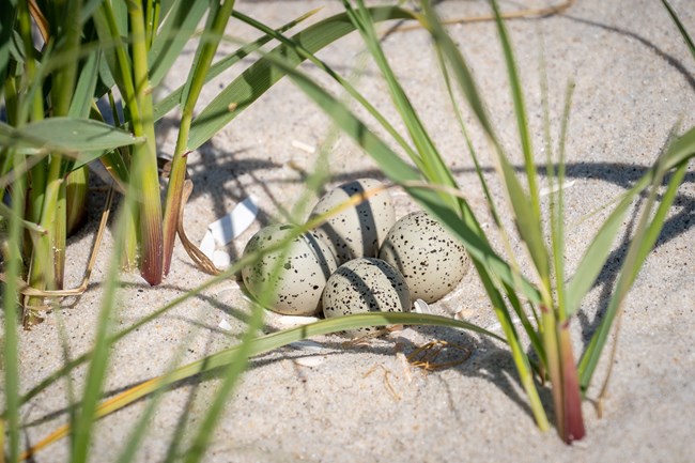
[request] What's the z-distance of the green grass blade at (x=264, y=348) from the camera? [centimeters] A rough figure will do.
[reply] About 33 cm from the camera.
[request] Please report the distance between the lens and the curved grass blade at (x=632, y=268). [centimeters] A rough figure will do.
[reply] That's 30 cm.
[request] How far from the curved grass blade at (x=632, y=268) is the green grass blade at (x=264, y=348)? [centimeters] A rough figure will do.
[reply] I'd say 10 cm.
